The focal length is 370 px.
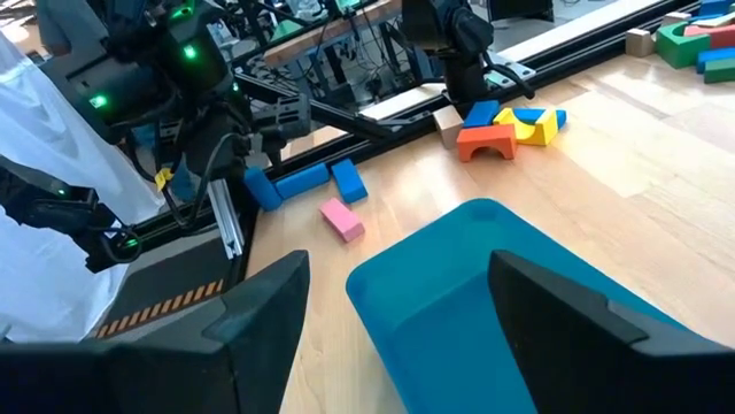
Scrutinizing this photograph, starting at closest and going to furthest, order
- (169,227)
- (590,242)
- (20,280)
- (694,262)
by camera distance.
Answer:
(694,262), (590,242), (169,227), (20,280)

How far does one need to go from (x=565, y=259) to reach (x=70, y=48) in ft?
1.30

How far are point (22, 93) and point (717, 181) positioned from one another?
310.2 cm

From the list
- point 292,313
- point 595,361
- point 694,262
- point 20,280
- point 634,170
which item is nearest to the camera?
point 595,361

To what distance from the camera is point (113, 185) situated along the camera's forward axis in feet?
8.49

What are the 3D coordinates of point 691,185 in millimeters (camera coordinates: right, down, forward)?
(260, -16, 294)

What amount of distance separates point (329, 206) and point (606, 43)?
0.44 meters

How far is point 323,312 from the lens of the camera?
1.107ft

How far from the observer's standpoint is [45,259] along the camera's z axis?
2.06 metres

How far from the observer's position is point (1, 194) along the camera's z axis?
0.49 meters

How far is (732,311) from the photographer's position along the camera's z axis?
8.54 inches

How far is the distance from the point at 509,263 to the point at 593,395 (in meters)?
0.04

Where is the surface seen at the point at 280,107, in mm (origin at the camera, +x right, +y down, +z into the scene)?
(-94, -106, 401)

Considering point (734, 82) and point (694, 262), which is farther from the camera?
point (734, 82)

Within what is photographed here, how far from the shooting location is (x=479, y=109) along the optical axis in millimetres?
463

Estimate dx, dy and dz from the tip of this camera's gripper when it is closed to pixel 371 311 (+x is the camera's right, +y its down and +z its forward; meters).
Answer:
(-0.007, 0.059, 0.165)

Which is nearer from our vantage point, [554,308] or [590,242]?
[554,308]

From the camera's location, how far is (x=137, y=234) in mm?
592

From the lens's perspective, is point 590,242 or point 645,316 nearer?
point 645,316

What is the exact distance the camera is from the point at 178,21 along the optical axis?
1.015 ft

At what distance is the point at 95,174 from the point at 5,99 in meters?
0.60

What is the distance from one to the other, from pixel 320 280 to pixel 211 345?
32.2cm

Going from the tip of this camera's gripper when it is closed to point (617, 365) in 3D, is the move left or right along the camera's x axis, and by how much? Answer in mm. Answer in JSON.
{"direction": "right", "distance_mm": 29}

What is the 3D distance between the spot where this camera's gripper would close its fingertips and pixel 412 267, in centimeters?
17.5

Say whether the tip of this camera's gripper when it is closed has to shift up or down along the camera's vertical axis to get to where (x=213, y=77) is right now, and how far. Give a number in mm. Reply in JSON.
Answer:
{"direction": "up", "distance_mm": 138}

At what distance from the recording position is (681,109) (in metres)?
0.37

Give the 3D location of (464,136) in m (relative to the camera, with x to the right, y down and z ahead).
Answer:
(0.113, -0.081, 0.430)
